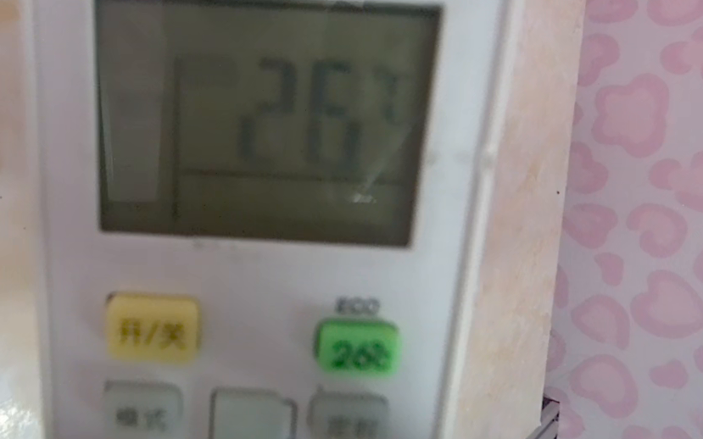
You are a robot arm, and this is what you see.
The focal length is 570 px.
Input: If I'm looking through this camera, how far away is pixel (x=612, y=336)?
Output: 0.794 meters
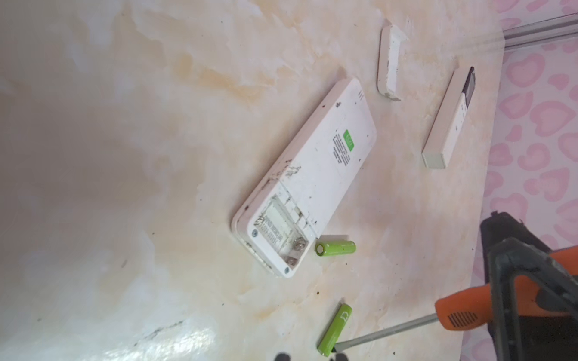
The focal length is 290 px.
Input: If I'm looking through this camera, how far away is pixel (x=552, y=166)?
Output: 0.590 meters
